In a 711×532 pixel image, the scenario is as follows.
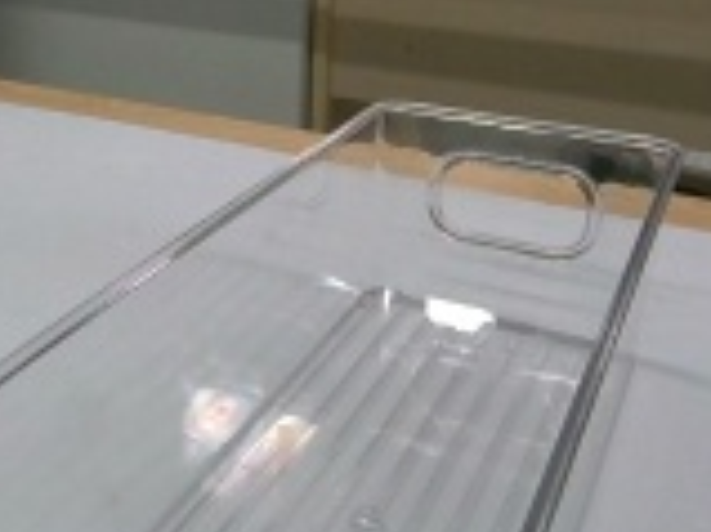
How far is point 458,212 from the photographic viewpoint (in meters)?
0.327

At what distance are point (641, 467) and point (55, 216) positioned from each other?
0.847 ft

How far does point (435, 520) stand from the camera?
0.252 m

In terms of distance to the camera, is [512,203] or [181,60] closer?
[512,203]

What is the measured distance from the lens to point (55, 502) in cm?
20.0

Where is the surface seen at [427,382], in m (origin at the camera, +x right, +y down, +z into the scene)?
(0.021, 0.036, 0.309)

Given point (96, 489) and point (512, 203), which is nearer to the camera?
point (96, 489)

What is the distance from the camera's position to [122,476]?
22.3 cm

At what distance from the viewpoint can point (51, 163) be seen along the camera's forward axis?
1.552 ft

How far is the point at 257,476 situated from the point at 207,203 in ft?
0.649

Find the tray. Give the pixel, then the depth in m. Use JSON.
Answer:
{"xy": [328, 462], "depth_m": 0.270}

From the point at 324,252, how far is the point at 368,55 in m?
1.307

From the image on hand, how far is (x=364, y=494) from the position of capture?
0.259m

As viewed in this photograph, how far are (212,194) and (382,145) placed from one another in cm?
13.8

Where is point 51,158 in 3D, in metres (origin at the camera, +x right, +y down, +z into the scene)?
(-0.155, -0.055, 0.477)

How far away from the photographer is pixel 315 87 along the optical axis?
5.303ft

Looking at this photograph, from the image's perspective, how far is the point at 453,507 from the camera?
0.257m

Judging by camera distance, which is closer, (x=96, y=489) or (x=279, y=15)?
(x=96, y=489)
